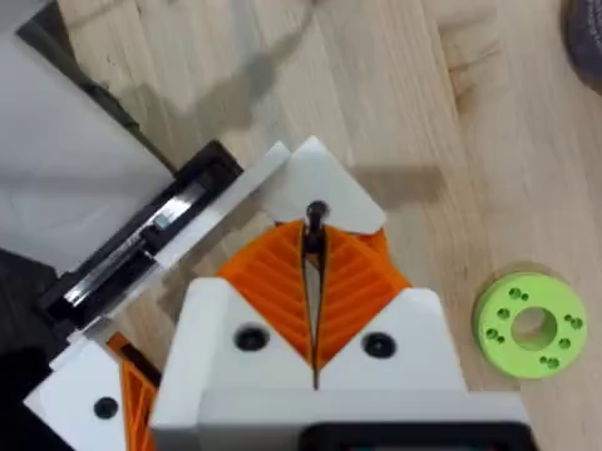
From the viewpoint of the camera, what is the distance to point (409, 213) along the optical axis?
38.3cm

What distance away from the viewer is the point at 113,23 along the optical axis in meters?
0.366

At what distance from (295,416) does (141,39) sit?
1.156 ft

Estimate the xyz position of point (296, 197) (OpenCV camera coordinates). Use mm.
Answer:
(-2, -13, 204)

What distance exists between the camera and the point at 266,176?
18.9 cm

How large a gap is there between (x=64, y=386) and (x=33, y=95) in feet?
0.432

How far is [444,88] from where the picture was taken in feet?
1.217

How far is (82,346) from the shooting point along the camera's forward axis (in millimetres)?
201

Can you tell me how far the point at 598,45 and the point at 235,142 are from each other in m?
0.277

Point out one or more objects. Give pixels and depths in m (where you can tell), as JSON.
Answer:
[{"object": "black holder", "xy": [149, 238], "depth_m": 0.185}, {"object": "ring", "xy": [531, 327]}, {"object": "thin black screw", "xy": [315, 226], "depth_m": 0.200}]

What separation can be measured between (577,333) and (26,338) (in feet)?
4.670

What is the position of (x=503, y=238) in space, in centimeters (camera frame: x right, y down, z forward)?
(17.1, 1.1, 38.7)

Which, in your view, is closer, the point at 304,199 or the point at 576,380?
the point at 304,199

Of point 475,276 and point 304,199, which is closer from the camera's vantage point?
point 304,199

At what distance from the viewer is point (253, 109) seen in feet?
1.225

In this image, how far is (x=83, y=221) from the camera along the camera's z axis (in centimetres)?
16.5

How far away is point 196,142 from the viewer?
377 millimetres

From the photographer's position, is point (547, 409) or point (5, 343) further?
point (5, 343)
